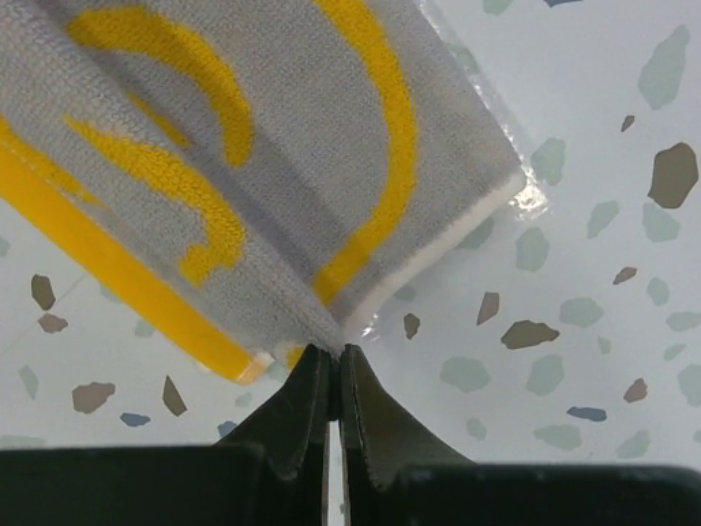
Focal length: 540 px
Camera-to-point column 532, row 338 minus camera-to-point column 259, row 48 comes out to 5.0 centimetres.
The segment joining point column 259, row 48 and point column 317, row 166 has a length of 3.5 centimetres.
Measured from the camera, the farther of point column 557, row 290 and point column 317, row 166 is point column 557, row 290.
